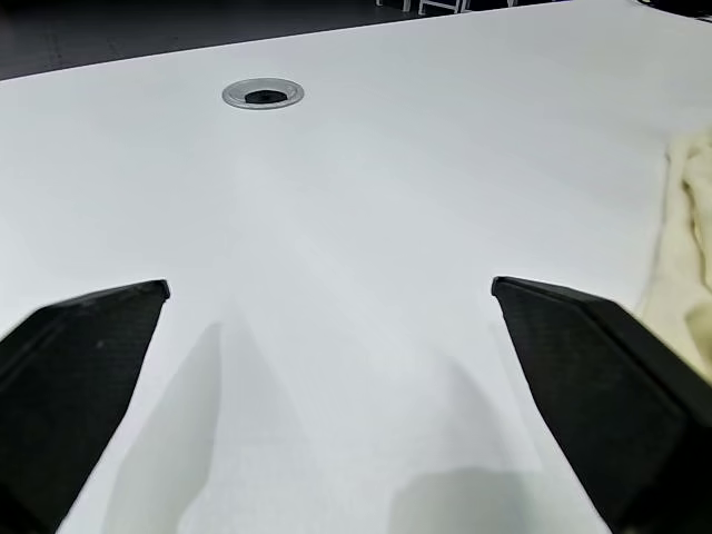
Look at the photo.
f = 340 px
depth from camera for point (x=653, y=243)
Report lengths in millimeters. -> ~178mm
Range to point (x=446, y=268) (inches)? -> ~6.3in
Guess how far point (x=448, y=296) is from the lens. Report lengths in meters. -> ~0.149m
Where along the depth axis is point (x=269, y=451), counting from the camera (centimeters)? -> ~10.7cm
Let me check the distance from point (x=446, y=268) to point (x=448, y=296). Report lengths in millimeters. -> ~18mm
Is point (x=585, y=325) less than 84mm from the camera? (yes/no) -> Yes
